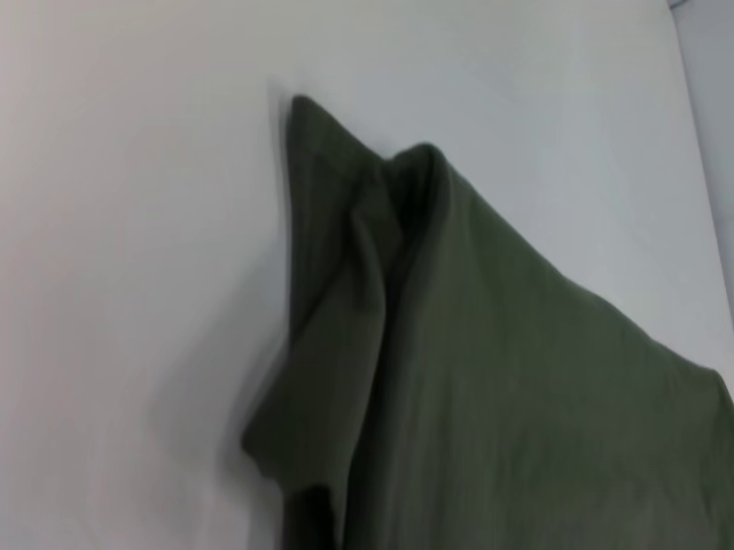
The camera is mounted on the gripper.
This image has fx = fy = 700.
How far away from the viewer does pixel <131, 70> sit? Give it in cm.
21.6cm
How far does pixel <690, 315> lie from the point of view of this shot? Give it in cm.
71.4cm
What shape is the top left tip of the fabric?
A pointed corner
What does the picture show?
A piece of dark green fabric lies folded and rumpled on a plain, pale surface.
Compared with the point near <458, 379>, is pixel <520, 471> farther from the camera?
yes
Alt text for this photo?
Dark green cloth on a pale surface
Checking: how far is pixel <376, 38> from my camera right now? Give it in cm.
34.3cm
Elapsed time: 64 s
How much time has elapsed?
64 s
